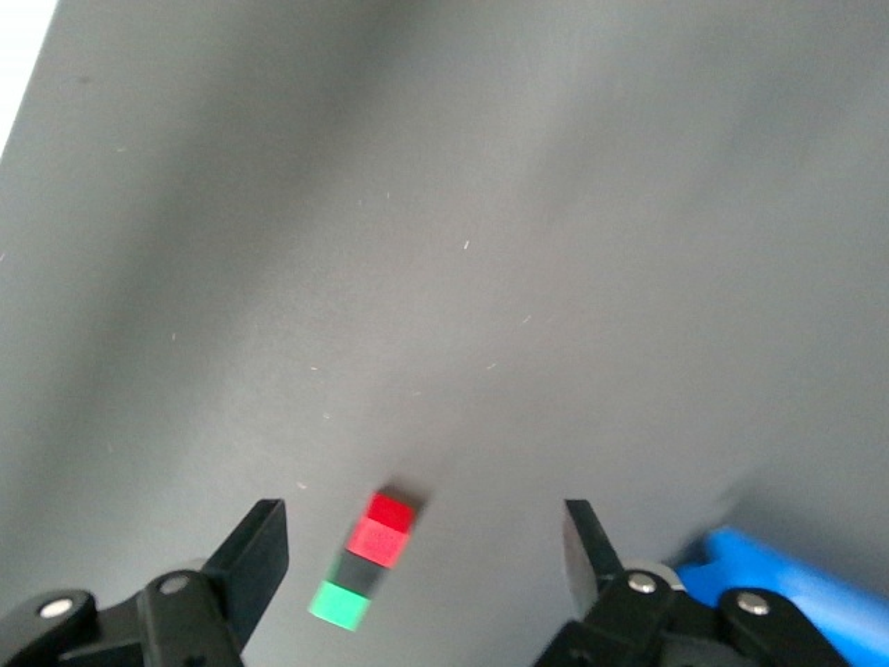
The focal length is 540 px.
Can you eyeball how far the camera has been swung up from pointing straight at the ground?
Roughly 15 deg

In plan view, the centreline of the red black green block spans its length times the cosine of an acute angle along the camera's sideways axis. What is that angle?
Roughly 62 deg

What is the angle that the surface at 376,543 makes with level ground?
Roughly 2 deg

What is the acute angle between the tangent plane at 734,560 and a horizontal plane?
Roughly 76 deg

